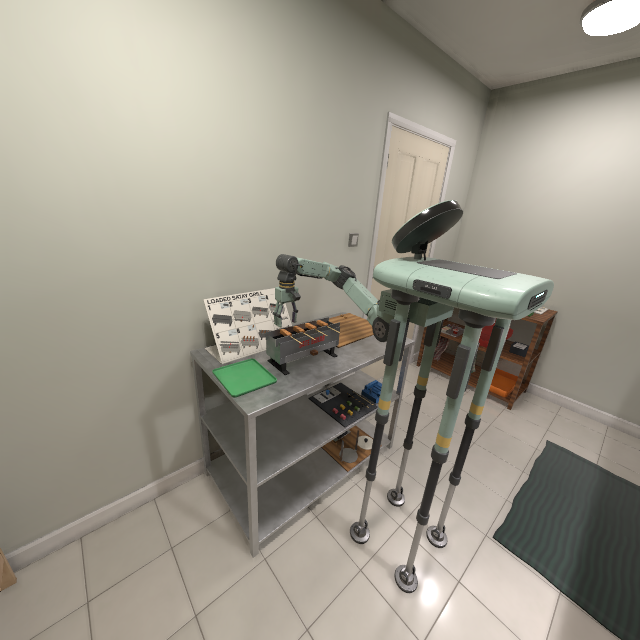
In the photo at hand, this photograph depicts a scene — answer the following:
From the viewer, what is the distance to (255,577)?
1.227 metres

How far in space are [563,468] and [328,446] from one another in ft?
5.022

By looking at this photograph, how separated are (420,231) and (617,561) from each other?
184.6 centimetres

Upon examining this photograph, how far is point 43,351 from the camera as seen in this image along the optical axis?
3.426 feet

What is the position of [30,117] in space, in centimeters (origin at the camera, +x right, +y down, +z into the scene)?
(-85.9, -60.1, 85.6)

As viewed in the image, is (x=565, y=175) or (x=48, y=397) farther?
(x=565, y=175)

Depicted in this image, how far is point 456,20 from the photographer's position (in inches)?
63.57

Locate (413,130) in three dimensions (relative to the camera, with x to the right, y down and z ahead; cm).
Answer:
(63.4, -128.5, 195.7)

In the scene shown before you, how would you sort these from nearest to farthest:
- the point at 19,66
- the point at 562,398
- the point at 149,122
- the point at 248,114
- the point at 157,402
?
the point at 19,66 < the point at 149,122 < the point at 248,114 < the point at 157,402 < the point at 562,398

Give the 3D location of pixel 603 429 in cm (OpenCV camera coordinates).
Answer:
(222.0, 85.8, 225.9)

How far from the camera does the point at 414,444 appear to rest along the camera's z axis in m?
1.990

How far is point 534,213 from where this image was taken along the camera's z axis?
94.42 inches

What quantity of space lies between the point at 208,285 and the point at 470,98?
2528 mm

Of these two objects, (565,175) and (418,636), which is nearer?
(418,636)

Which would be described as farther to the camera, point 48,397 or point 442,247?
point 442,247

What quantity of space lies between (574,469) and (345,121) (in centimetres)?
256.4

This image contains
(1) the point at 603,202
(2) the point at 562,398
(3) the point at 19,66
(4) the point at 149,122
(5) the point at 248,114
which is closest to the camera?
(3) the point at 19,66

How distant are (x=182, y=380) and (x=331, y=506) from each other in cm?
102.4

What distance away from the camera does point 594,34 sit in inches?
60.44

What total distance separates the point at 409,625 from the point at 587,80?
337.8 centimetres

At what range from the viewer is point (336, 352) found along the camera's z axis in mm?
1466

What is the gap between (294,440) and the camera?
1388 millimetres

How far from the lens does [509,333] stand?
8.154 ft
